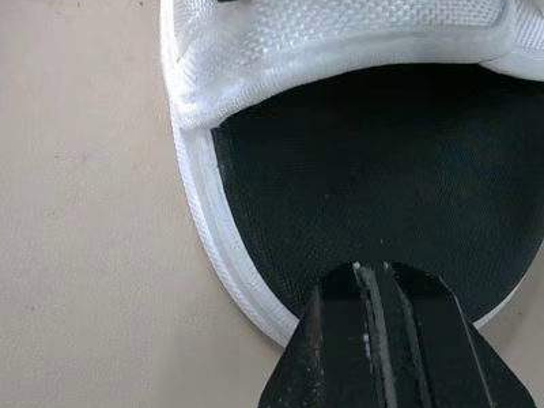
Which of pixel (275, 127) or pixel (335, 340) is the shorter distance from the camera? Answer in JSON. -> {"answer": "pixel (335, 340)"}
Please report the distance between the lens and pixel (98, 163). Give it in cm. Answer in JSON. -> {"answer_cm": 11.3}
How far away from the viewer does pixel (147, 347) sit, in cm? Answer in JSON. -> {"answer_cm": 10.5}
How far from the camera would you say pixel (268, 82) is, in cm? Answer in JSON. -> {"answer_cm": 9.2}
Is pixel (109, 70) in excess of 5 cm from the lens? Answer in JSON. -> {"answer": true}
